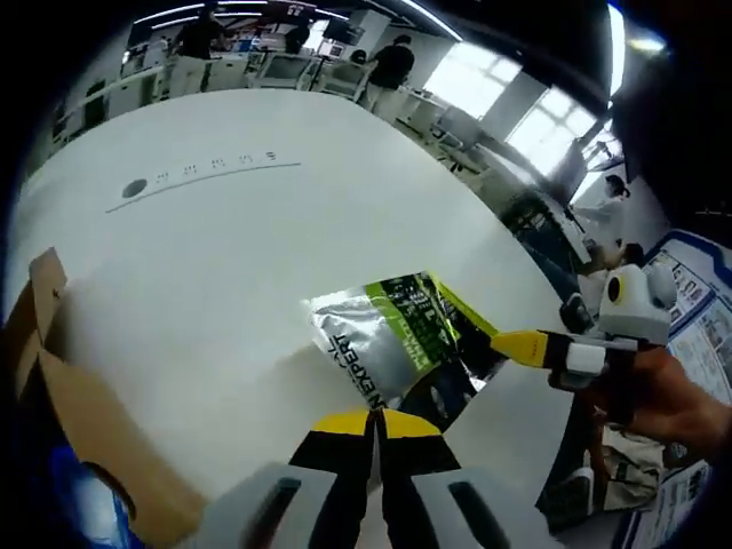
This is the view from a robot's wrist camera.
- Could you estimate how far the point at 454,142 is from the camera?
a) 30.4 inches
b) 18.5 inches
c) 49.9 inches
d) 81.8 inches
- d) 81.8 inches
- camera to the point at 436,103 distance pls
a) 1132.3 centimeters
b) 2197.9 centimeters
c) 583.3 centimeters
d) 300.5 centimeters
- d) 300.5 centimeters
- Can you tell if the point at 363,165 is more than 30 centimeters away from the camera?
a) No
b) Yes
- b) Yes
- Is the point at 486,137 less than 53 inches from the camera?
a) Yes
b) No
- b) No
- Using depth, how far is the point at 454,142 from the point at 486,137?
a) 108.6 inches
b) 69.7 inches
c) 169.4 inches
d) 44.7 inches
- b) 69.7 inches
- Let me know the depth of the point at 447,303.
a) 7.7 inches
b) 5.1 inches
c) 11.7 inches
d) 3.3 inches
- a) 7.7 inches
